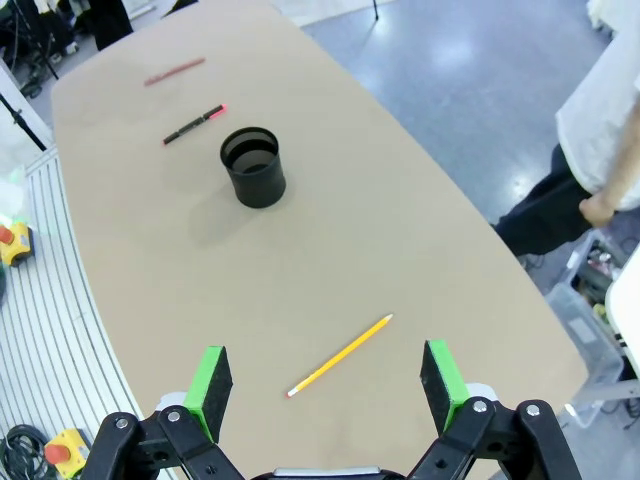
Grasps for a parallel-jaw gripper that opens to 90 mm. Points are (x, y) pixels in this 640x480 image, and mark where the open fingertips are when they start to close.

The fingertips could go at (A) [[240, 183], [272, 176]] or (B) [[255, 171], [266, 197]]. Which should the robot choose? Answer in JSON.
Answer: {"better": "B", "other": "too_narrow"}

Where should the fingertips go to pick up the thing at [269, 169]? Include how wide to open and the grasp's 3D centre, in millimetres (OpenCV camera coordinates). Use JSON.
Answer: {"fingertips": [[228, 189], [288, 170]], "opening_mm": 89, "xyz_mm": [-87, -97, 499]}

